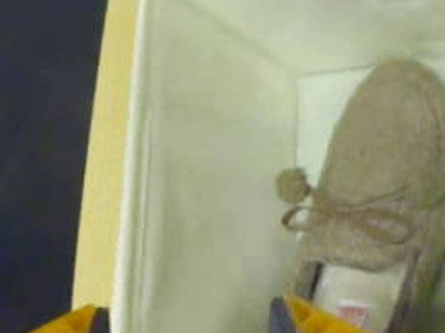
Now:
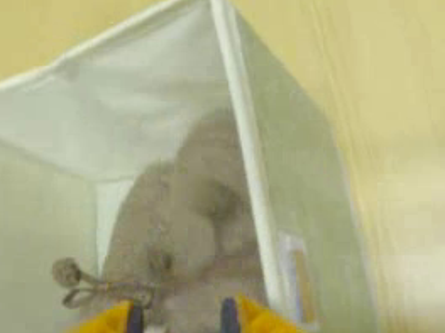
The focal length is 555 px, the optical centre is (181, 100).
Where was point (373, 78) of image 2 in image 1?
out of view
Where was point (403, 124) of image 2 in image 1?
out of view
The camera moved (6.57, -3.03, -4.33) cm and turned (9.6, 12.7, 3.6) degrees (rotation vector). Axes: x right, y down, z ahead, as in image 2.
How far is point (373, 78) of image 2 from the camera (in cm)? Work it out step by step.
Match in image 1: out of view, so can't triangulate
Depth: about 36.8 cm
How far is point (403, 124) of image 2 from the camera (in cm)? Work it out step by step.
Match in image 1: out of view, so can't triangulate
Depth: about 34.3 cm
